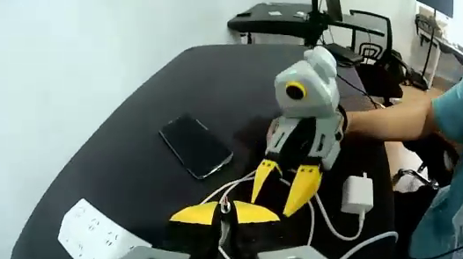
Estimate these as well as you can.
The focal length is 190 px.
Q: select one, left or right: which side of the flat white plastic power strip is the small white boxy charger on in the picture?
A. left
B. right
A: B
Q: In the picture, would the flat glossy black rectangular phone be moved right or left to get to the flat white plastic power strip?
A. left
B. right
A: A
Q: Tell me whether the flat glossy black rectangular phone needs to go down or up in the image to reach the flat white plastic power strip.
A. down
B. up
A: A
Q: With respect to the flat white plastic power strip, where is the flat glossy black rectangular phone in depth from the camera: closer or farther?
A. farther
B. closer
A: A
Q: To get the flat glossy black rectangular phone over to the small white boxy charger, would it have to move closer to the camera or farther from the camera?
A. closer
B. farther
A: A
Q: From this view, does the flat glossy black rectangular phone appear narrower than 100 mm?
A. No
B. Yes
A: B
